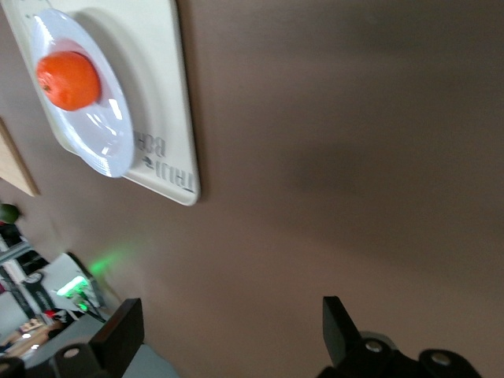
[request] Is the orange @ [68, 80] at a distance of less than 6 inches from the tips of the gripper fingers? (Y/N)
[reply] N
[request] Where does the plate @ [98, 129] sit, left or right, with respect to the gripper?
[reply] Left, as far as I can tell.
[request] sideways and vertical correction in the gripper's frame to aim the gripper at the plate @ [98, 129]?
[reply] Move 23.1 centimeters left and 11.8 centimeters up.
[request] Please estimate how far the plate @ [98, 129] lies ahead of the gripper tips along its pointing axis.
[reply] Something like 33.2 centimeters.
